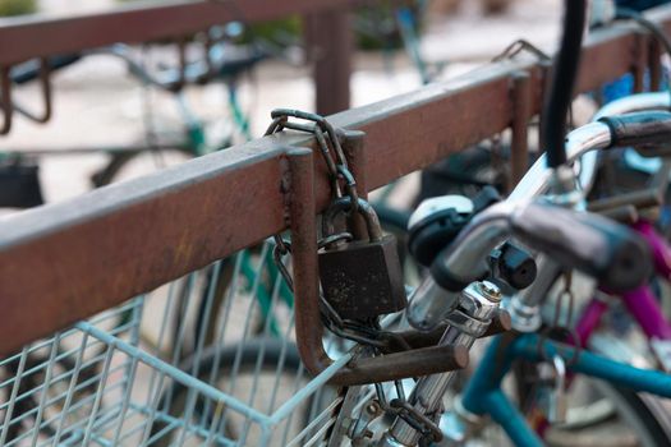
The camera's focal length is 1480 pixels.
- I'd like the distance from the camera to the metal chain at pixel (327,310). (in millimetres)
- about 1185 mm
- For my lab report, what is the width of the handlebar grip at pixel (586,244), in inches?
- about 1.4 in
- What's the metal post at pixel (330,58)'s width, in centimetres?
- about 9.0 cm
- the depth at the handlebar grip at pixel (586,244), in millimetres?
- about 924 mm
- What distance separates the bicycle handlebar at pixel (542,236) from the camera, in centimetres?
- about 95.3 cm
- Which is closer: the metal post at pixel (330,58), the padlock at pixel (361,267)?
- the padlock
